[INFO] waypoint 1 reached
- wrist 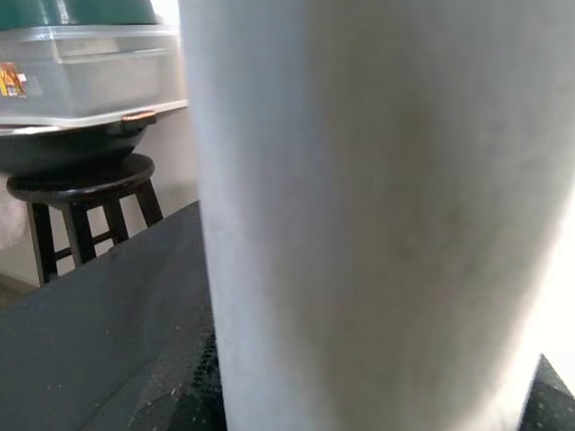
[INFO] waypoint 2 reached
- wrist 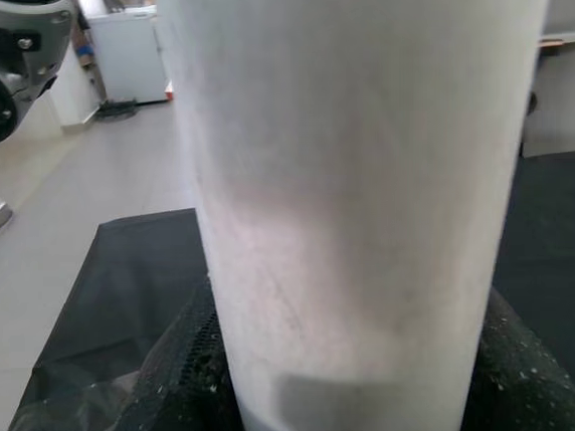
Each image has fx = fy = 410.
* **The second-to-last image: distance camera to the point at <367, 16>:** 4 cm
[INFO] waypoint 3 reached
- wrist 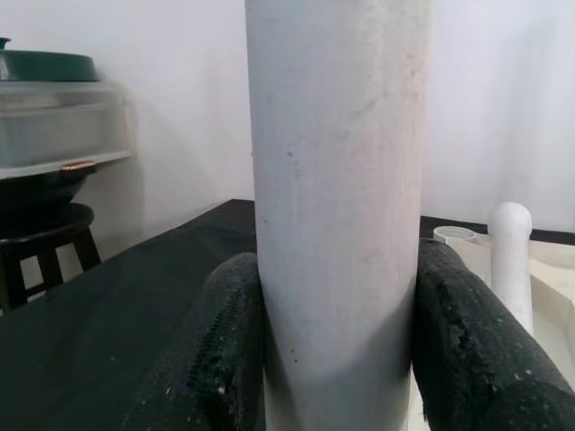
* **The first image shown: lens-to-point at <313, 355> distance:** 6 cm
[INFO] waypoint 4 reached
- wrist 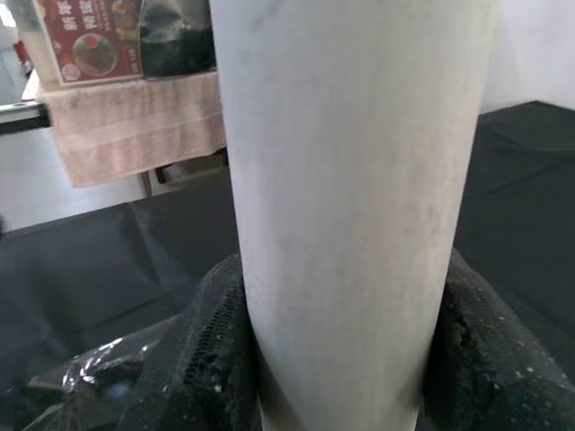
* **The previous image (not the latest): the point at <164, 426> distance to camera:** 6 cm
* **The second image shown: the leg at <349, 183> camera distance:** 5 cm
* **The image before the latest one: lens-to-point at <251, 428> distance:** 7 cm
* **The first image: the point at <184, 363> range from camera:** 7 cm
